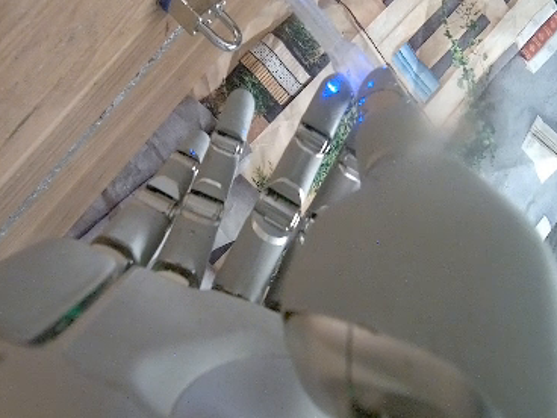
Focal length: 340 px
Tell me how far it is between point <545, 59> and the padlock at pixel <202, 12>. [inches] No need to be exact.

~38 in

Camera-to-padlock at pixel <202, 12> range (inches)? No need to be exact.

~12 in

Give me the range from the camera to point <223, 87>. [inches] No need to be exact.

~26 in

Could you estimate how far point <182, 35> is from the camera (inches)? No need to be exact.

~16 in

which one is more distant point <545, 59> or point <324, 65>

Point <545, 59>

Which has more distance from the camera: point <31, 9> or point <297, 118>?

Point <297, 118>

